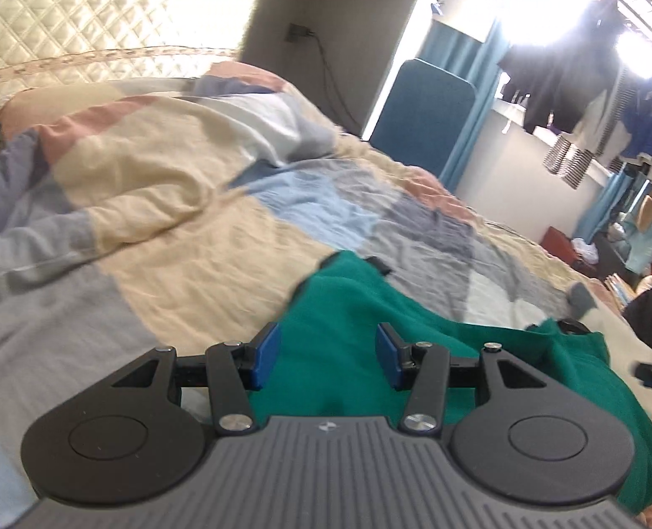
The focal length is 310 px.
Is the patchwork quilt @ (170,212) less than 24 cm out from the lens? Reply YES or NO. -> NO.
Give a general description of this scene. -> The view looks over a gripper at a bed in a bright, lived-in room. The bed has rumpled bedding and a piece of fabric lying on top of it. Behind it are a wall with a cable, a curtain and some hanging laundry.
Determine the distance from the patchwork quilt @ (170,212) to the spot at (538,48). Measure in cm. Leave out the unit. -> 179
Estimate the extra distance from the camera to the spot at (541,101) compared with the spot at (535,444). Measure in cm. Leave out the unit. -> 99
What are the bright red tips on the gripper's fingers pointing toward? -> The tips on the gripper's fingers are blue, not red, and they point toward the bed.
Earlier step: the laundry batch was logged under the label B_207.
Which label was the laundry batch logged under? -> The laundry batch was logged under the label B_207.
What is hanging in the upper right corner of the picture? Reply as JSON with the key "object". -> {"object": "clothes"}
